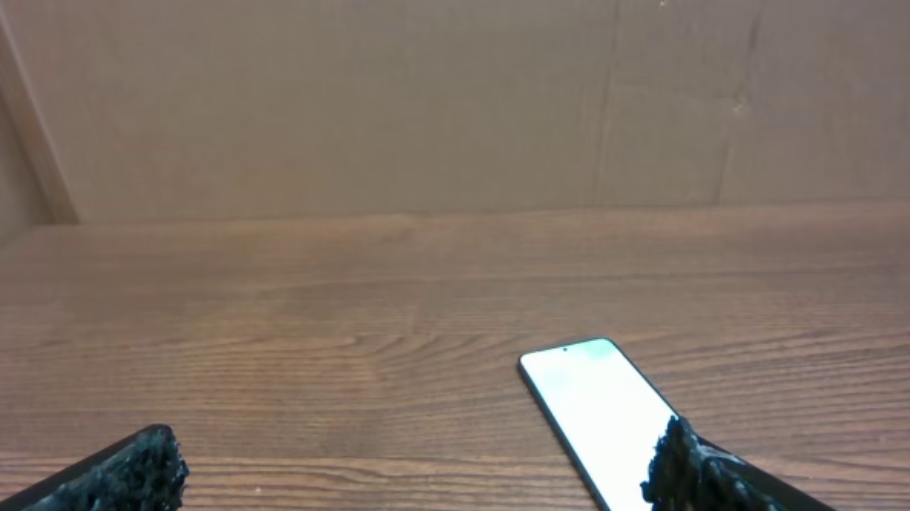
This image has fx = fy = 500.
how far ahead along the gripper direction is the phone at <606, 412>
17.0 cm along the approach axis.

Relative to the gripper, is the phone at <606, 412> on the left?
No.

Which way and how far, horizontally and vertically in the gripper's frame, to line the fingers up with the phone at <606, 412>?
It's 11.2 cm to the right and 13.8 cm down.

